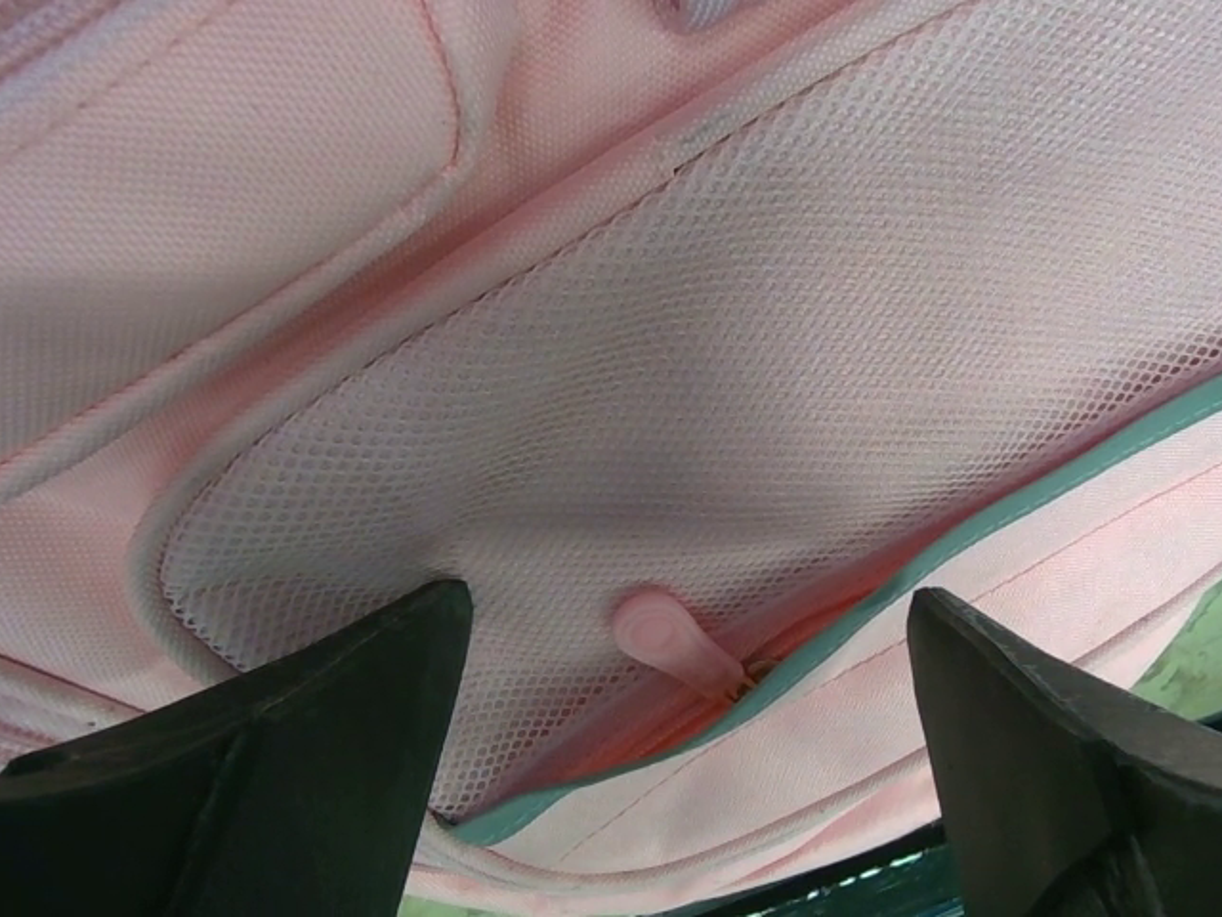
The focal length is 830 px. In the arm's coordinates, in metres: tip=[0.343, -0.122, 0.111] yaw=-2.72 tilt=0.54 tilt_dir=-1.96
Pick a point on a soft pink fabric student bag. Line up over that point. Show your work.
Soft pink fabric student bag: pixel (730, 316)
Going straight down, the gripper lands at: (685, 597)
Offset right in the picture: about 0.003 m
Offset up in the picture: about 0.056 m
Picture right, in the arm's axes = (cos(yaw), sin(yaw)) = (cos(-2.72), sin(-2.72)) = (-0.912, -0.409)
Picture up, in the arm's axes = (-sin(yaw), cos(yaw)) = (0.409, -0.912)
Move = offset right * picture right + offset up * picture up = 0.003 * (-0.912, -0.409) + 0.056 * (0.409, -0.912) = (0.020, -0.052) m
Goal = tip + move = (0.343, -0.122) + (0.020, -0.052) = (0.363, -0.174) m
Distance to move = sqrt(0.020^2 + (-0.052)^2) = 0.056 m
Already lined up (within 0.02 m)? 0.056 >= 0.02, so no
